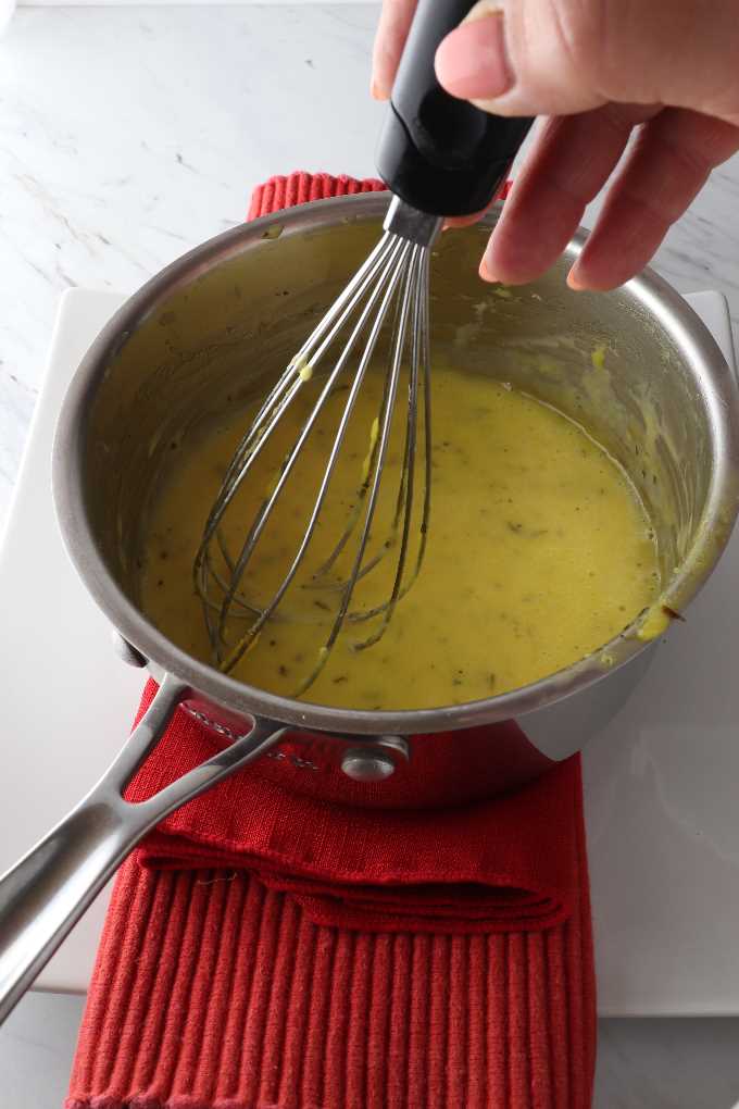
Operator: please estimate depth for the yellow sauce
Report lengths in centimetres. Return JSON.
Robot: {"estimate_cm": 51.5}
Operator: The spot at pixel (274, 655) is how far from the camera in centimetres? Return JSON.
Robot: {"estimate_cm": 49.5}
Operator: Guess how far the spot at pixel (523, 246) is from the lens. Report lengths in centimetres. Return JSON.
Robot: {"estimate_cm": 48.3}
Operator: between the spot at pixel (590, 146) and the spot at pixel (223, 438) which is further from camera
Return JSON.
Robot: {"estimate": "spot at pixel (223, 438)"}
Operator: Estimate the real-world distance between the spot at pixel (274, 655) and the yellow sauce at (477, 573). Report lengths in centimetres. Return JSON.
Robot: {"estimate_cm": 6.5}
